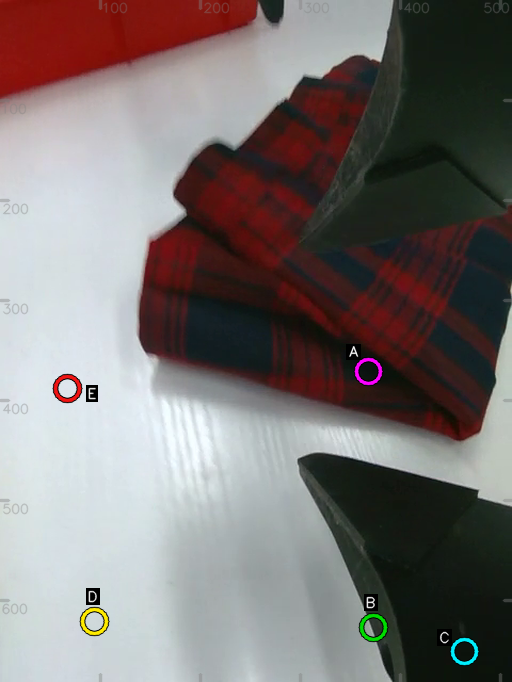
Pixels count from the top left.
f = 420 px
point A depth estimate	8.7 inches.
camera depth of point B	3.3 inches.
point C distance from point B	1.1 inches.
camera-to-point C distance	2.3 inches.
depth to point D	6.4 inches.
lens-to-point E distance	8.7 inches.
